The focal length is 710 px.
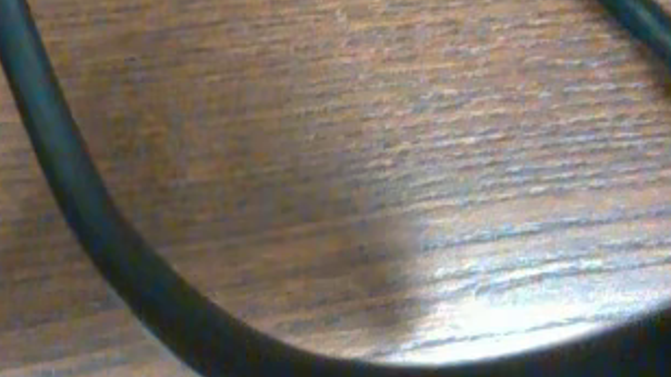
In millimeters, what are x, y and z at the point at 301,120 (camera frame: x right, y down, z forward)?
(-6, -11, 114)

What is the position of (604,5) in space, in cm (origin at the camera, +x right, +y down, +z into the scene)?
(4.4, -3.0, 12.3)

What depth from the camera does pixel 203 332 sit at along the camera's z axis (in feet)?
0.351

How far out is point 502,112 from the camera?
0.122 m

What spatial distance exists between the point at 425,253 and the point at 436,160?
0.052 feet

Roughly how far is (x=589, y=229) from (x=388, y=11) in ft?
0.168

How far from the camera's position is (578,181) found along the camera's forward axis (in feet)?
0.414

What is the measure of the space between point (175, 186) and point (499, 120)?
55 millimetres

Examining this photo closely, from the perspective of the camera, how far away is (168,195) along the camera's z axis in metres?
0.111

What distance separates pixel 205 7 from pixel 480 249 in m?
0.061

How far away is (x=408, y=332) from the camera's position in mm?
122

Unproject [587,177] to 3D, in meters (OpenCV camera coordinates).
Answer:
(0.042, -0.002, 0.126)

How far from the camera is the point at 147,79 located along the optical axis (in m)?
0.108

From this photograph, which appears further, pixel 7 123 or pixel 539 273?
pixel 539 273

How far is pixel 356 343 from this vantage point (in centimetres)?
12.0

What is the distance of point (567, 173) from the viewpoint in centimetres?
12.6

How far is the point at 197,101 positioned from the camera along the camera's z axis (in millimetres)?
110

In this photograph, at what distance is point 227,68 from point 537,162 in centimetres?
5.4
